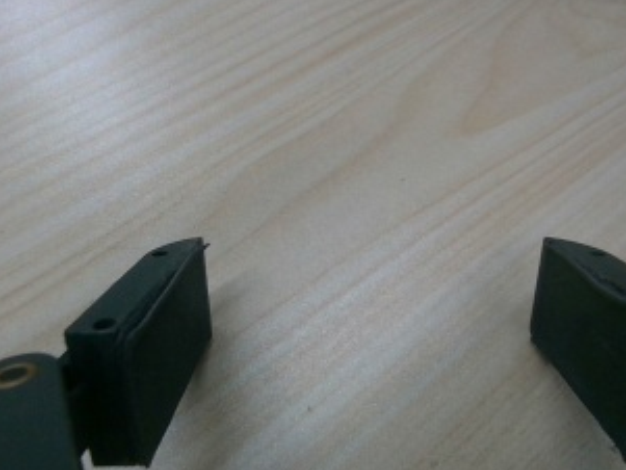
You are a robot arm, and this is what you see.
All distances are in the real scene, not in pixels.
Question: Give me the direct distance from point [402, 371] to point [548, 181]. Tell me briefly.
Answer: About 6.9 centimetres apart.

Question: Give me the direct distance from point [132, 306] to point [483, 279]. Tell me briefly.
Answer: About 8.2 centimetres apart.

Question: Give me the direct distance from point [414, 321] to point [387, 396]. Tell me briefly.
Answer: About 1.9 centimetres apart.

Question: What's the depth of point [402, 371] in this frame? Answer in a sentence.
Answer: It's 10.1 centimetres away.

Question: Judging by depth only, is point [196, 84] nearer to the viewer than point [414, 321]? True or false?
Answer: false

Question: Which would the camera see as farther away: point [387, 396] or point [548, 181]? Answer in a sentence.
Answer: That would be point [548, 181].

